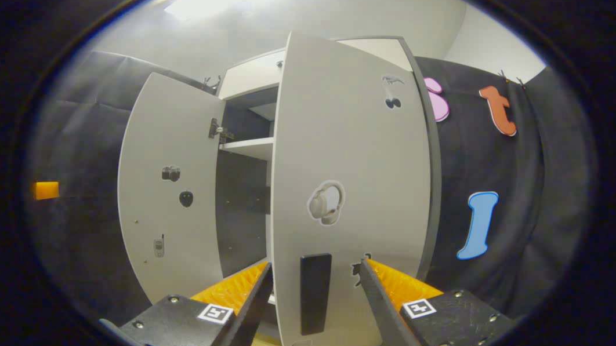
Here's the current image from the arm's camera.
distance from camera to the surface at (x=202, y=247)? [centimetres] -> about 38.5 centimetres
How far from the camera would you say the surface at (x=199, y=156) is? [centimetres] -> about 40.8 centimetres
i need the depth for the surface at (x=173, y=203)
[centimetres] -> about 32.7 centimetres
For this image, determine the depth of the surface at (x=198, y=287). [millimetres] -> about 336 millimetres
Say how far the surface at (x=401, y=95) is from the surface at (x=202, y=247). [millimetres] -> about 574 millimetres
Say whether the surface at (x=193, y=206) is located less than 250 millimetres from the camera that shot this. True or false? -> false
